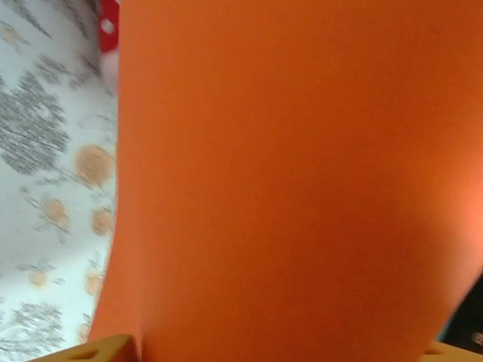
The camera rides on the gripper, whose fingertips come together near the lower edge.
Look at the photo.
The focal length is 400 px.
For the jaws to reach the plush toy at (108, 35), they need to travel 90 mm left, 60 mm up and 200 mm forward.
